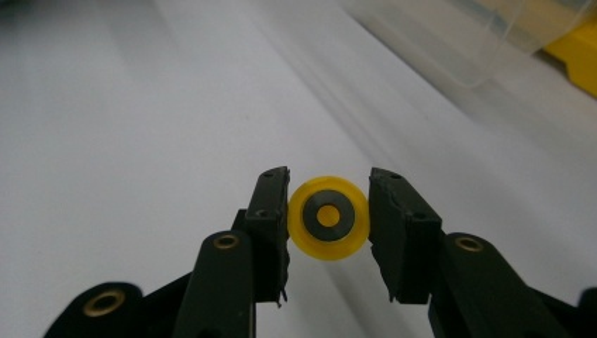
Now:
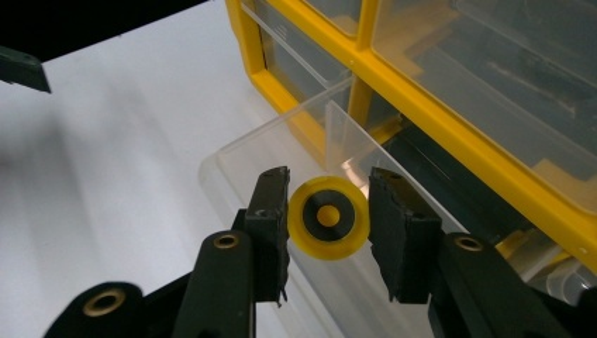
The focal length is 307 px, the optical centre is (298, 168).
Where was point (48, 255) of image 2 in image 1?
[126, 48]
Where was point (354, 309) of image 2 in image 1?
[451, 75]
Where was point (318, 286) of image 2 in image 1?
[410, 59]
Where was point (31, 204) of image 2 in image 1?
[106, 14]
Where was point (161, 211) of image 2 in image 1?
[236, 13]
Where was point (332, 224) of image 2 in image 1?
moved
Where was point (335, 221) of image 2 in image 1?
moved
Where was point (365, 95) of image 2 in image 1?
out of view
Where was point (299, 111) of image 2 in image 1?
out of view
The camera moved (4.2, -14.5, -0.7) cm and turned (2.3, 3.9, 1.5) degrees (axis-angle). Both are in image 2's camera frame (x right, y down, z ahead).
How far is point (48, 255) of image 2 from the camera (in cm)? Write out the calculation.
In image 1: (126, 48)
Lens distortion: small
Without the rotation = (126, 48) rotated by (-2.3, -3.9, -1.5) degrees = (97, 62)
Shift in y = 62 - 255 = -193 px
Pixels from centre = 62 - 168 = -106 px
Depth = (focal length * move down - pixels from centre * move ahead) / shift = (307 * (-14.5) - (-106) * (-0.7)) / (-193) = (-4451.5 - 74.2) / (-193) = -4525.7 / (-193) = 23.4 cm
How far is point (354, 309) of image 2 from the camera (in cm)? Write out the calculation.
In image 1: (451, 75)
Lens distortion: small
Without the rotation = (451, 75) rotated by (-2.3, -3.9, -1.5) degrees = (422, 87)
Shift in y = 87 - 309 = -222 px
Pixels from centre = 87 - 168 = -81 px
Depth = (focal length * move down - pixels from centre * move ahead) / shift = (307 * (-14.5) - (-81) * (-0.7)) / (-222) = (-4451.5 - 56.7) / (-222) = -4508.2 / (-222) = 20.3 cm
